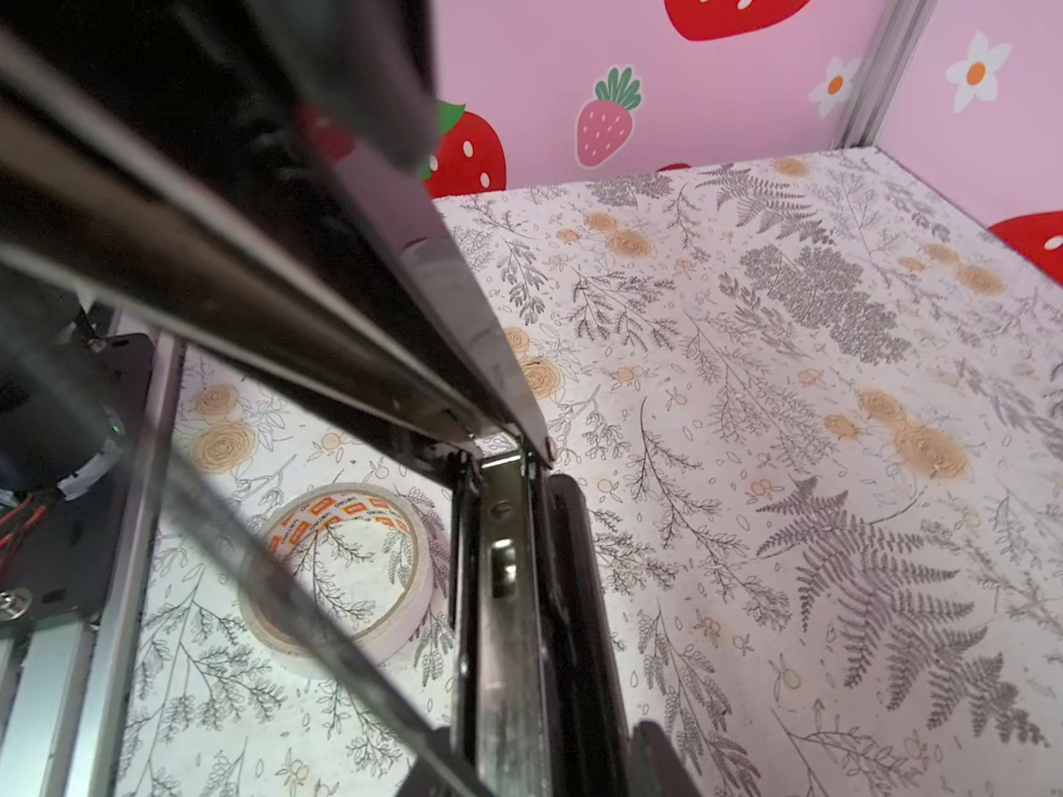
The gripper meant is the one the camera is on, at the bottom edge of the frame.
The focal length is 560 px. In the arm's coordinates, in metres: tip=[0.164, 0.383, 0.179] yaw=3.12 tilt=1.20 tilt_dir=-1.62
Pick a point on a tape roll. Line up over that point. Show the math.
Tape roll: at (348, 539)
Spot straight below the gripper: (539, 759)
Error right in the picture ≈ -0.096 m
Error up in the picture ≈ 0.145 m
Picture right, in the arm's axes = (cos(yaw), sin(yaw)) = (cos(3.12), sin(3.12)) = (-1.000, 0.022)
Picture up, in the arm's axes = (-sin(yaw), cos(yaw)) = (-0.022, -1.000)
Move = error right * picture right + error up * picture up = -0.096 * (-1.000, 0.022) + 0.145 * (-0.022, -1.000) = (0.093, -0.147) m
Target = tip + move = (0.164, 0.383) + (0.093, -0.147) = (0.257, 0.236) m
Length of the move = sqrt(0.093^2 + (-0.147)^2) = 0.174 m
Lined up already (within 0.02 m)? 0.174 >= 0.02, so no
